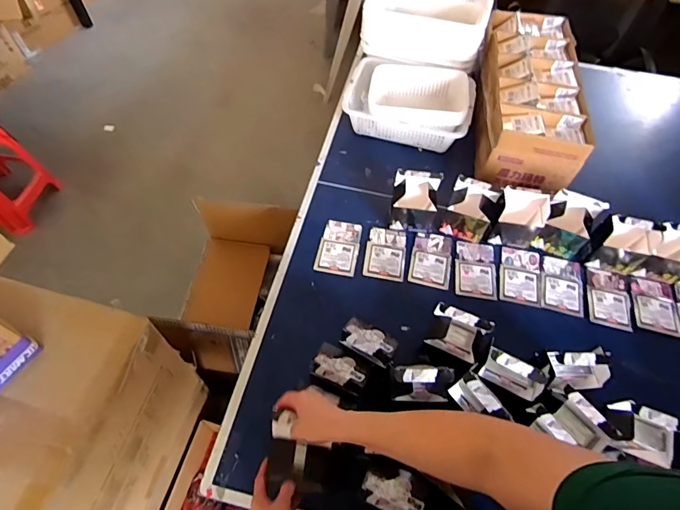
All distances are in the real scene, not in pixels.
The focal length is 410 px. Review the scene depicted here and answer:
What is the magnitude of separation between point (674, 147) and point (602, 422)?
968mm

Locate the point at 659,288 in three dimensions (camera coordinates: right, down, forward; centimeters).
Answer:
(72.4, 7.6, 92.2)

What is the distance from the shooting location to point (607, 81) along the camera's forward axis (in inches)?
49.24

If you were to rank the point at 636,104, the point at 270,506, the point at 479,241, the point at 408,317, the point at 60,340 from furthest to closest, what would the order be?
the point at 636,104 > the point at 479,241 > the point at 408,317 > the point at 270,506 > the point at 60,340

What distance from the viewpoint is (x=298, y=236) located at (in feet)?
3.170

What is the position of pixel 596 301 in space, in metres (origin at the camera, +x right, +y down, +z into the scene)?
(0.570, 0.103, 0.906)

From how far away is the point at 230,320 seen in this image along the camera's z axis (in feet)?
3.624

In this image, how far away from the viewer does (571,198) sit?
2.900ft

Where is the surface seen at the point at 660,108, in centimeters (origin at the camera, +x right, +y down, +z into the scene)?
(96.4, -44.3, 122.6)

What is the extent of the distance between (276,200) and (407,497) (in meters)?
1.758

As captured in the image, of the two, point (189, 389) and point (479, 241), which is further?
point (479, 241)

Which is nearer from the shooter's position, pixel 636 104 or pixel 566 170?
pixel 566 170

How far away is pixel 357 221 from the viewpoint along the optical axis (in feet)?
3.286

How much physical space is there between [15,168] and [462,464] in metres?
2.266

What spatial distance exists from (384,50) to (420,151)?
33.4 cm

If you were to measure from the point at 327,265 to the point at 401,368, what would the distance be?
32.5 cm

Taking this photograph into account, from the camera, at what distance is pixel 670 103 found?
1.223 meters

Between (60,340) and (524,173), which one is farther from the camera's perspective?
(524,173)

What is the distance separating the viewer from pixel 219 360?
1.028 meters

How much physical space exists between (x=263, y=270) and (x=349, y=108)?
1.709ft

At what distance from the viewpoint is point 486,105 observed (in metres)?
1.053

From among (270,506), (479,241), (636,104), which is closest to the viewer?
(270,506)

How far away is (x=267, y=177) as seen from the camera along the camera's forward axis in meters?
2.209
